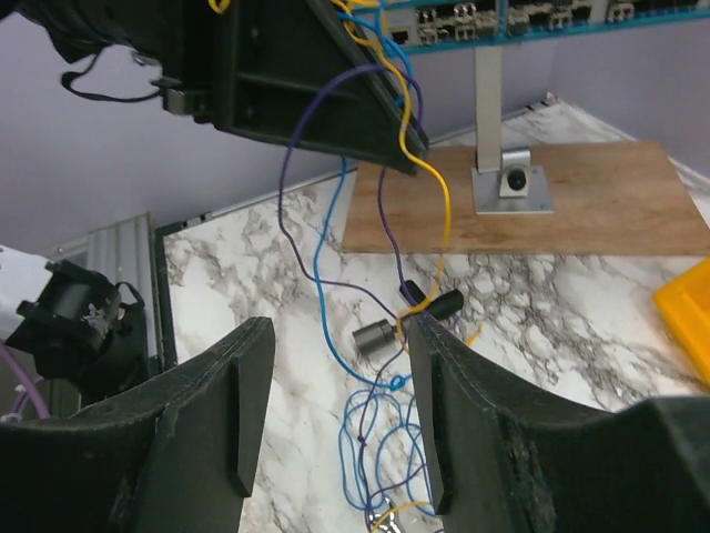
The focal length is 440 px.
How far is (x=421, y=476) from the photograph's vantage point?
377 millimetres

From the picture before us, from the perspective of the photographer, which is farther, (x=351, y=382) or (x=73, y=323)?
(x=351, y=382)

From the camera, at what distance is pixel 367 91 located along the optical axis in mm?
171

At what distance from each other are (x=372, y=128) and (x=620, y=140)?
648 mm

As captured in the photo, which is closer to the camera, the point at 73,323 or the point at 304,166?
the point at 73,323

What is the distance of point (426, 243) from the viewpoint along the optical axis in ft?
1.811

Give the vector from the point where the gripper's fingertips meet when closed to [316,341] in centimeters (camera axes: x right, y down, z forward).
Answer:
(-4.0, 6.1, 33.8)

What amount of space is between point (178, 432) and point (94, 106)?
2.048 feet

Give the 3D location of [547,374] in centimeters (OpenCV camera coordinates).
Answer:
(18.6, 10.4, 42.5)

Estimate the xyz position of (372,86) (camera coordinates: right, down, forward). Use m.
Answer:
(0.006, -0.071, 0.169)

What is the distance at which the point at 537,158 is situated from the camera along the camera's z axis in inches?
25.06

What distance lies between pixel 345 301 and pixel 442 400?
1.389 ft

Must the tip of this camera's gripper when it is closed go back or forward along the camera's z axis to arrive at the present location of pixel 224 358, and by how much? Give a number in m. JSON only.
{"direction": "back", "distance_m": 0.047}

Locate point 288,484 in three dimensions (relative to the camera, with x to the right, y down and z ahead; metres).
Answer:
(-0.062, 0.193, 0.387)

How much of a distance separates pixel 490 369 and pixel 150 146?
646mm

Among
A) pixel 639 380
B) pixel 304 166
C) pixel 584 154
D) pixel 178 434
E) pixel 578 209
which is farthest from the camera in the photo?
pixel 304 166

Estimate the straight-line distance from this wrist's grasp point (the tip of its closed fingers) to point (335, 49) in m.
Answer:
0.105

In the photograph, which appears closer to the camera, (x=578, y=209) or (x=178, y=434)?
(x=178, y=434)

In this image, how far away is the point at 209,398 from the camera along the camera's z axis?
0.085 m

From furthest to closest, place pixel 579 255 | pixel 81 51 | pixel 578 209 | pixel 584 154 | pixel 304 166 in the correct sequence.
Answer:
pixel 304 166 > pixel 584 154 > pixel 578 209 > pixel 579 255 > pixel 81 51

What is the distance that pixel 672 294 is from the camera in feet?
1.380

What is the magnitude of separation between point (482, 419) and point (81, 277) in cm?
43.5

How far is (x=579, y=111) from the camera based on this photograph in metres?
0.733

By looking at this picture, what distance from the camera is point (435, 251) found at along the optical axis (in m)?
0.550

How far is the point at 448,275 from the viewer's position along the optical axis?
0.526m

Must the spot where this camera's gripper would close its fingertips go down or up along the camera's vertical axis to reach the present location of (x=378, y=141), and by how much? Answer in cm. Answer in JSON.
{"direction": "up", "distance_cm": 7.2}

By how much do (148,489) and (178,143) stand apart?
2.124 feet
